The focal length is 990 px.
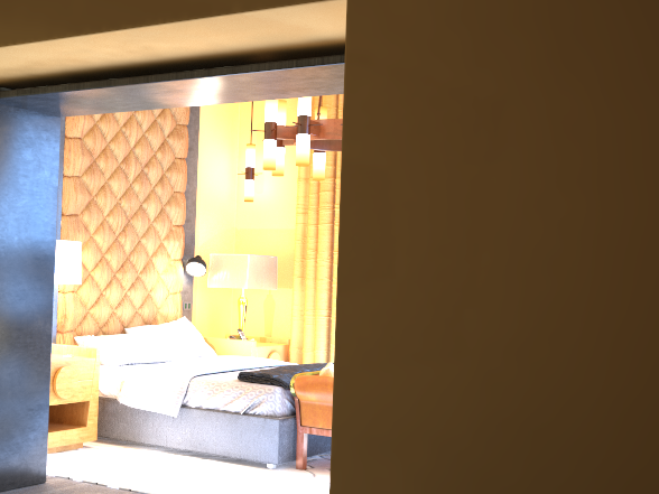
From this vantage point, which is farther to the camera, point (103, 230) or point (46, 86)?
point (103, 230)

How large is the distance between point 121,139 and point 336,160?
197 centimetres

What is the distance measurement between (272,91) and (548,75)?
1868 mm

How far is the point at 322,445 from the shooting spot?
6.72m

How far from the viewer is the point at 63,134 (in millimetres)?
7316

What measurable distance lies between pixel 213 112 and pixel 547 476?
6.57 m

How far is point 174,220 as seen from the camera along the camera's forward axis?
27.8 ft

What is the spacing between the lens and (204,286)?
355 inches

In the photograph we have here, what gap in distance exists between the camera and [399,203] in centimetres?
334

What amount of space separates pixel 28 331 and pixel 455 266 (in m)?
3.05

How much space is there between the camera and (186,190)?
867 cm

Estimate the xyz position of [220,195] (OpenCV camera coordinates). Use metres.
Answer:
(-1.02, -0.48, 9.22)

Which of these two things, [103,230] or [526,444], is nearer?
[526,444]

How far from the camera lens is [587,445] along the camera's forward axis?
9.89 ft

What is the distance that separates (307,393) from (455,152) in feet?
10.8

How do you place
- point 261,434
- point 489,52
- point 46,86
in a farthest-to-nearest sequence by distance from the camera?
1. point 261,434
2. point 46,86
3. point 489,52

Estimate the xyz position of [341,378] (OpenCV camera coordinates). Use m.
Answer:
(0.04, 0.45, 3.42)

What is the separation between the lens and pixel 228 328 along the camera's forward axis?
369 inches

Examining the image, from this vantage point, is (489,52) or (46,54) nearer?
(489,52)

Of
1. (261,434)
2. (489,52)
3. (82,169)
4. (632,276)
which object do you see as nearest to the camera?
(632,276)

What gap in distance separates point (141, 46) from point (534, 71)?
1838 mm

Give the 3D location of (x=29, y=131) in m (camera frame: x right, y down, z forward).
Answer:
(-1.67, -0.64, 5.42)

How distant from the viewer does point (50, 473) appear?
5.79 meters
